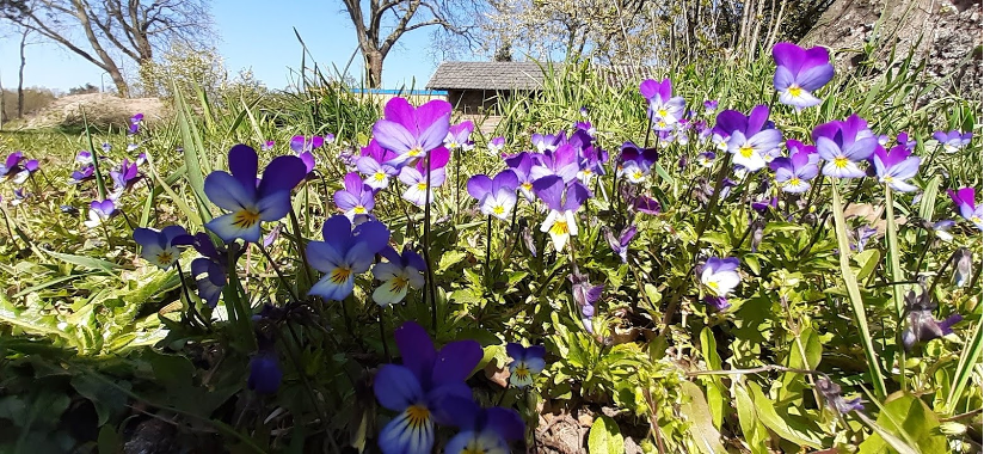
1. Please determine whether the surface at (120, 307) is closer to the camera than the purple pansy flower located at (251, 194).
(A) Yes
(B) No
B
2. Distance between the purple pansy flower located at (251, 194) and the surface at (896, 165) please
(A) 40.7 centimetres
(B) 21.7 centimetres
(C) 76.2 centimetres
B
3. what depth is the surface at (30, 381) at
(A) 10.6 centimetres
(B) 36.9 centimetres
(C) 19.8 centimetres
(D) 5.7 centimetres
C
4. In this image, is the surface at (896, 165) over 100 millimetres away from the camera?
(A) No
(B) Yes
B
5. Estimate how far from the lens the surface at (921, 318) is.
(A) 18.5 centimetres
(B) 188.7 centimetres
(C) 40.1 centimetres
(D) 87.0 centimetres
A
